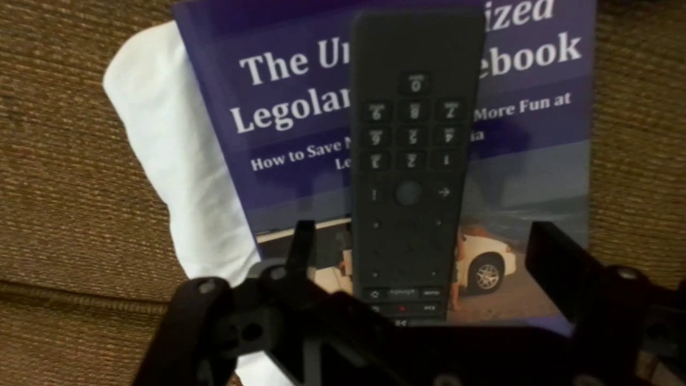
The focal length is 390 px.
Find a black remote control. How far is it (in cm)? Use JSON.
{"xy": [415, 46], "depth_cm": 13.1}
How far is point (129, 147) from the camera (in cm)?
19.2
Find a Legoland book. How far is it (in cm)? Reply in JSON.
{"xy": [268, 46], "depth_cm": 15.2}
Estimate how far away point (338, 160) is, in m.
0.17
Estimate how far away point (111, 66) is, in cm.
15.6
